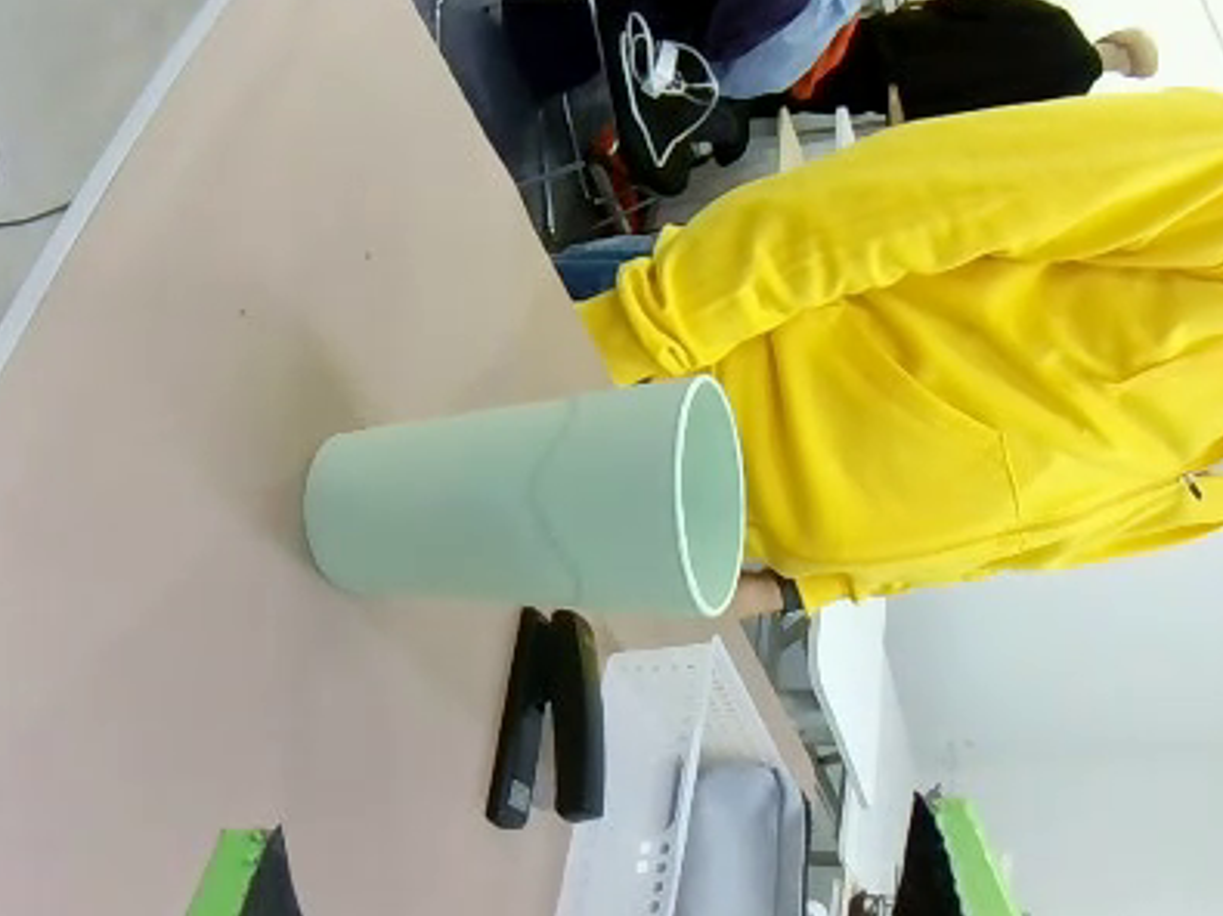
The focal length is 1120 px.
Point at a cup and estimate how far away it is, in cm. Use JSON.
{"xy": [599, 499], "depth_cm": 37.7}
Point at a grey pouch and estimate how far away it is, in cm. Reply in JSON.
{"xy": [744, 871], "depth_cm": 76.9}
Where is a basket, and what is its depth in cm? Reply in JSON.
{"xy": [682, 713], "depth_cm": 68.0}
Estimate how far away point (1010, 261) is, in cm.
79.3
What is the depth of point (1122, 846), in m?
3.41
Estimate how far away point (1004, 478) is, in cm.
85.8
